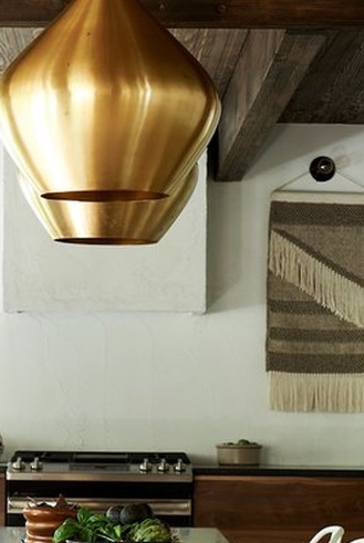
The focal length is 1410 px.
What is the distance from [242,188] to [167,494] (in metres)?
1.58

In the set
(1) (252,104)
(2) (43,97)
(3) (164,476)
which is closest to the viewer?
(2) (43,97)

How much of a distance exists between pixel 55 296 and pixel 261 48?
6.52 feet

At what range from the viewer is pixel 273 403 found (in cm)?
664

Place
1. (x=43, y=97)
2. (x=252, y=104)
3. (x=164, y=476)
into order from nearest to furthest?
1. (x=43, y=97)
2. (x=252, y=104)
3. (x=164, y=476)

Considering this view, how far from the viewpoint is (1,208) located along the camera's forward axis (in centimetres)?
665

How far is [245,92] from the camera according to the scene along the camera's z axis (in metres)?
5.25

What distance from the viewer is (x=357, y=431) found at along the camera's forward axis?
6.67 metres

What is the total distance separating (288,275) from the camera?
670cm

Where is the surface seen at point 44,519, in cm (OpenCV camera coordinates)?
(-37, 67, 377)

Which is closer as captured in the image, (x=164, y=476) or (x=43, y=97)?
(x=43, y=97)

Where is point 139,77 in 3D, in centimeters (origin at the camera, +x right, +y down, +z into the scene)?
(-7, -33, 246)

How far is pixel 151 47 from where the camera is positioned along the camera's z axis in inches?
98.9

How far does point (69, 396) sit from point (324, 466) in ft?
4.11

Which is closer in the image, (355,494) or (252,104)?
(252,104)

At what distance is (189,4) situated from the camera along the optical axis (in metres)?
4.05

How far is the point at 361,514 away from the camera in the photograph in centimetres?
606

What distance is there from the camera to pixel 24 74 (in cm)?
252

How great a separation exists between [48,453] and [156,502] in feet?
2.28

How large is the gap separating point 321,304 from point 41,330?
133cm

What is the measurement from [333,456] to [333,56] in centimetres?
212

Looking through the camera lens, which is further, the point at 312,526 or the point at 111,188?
the point at 312,526

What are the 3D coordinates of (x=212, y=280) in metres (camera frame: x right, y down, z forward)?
(0.15, 0.04, 6.71)
